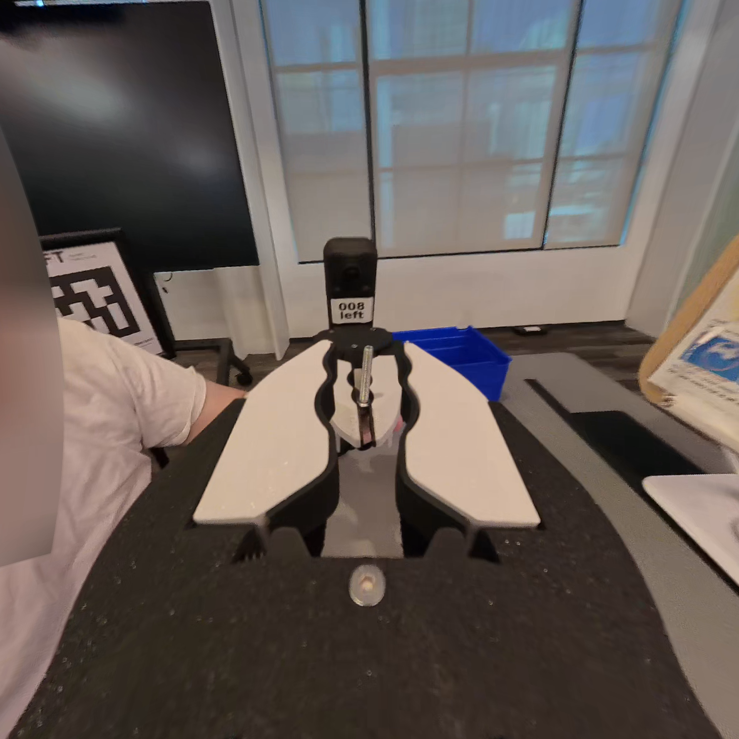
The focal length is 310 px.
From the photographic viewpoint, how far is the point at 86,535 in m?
0.31

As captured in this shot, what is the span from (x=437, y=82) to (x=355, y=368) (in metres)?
3.06

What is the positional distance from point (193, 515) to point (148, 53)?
190.5 centimetres

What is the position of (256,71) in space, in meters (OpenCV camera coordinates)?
(-0.820, -2.165, 2.249)

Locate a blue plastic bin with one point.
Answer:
(472, 360)

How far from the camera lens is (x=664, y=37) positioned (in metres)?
2.27

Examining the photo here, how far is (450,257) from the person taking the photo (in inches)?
110.96

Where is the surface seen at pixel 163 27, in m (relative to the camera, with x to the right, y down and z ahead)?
(-0.790, -1.313, 1.189)

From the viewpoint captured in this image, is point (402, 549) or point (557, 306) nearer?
point (402, 549)

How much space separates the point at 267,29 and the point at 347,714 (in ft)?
11.05

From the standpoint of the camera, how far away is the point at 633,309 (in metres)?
3.01

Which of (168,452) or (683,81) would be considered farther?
(683,81)

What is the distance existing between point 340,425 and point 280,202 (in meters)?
2.90

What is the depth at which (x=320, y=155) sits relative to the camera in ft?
8.30

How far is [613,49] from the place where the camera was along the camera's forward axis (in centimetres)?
229.1

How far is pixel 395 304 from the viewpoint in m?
2.98

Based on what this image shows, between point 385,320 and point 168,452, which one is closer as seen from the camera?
point 168,452

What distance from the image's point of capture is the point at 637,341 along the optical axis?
2737 millimetres
